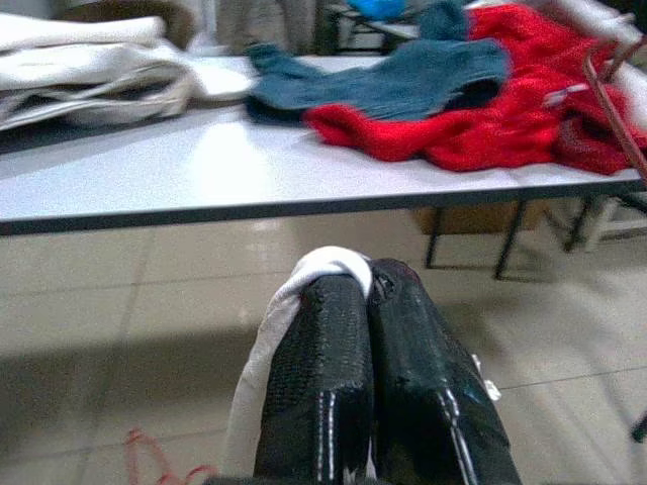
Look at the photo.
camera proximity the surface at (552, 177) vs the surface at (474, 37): The surface at (552, 177)
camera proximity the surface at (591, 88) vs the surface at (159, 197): The surface at (159, 197)
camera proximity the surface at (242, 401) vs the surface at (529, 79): The surface at (242, 401)
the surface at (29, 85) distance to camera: 37.4 centimetres
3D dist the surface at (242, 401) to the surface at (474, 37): 57.9 centimetres
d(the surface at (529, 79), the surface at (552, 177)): 10.9 centimetres
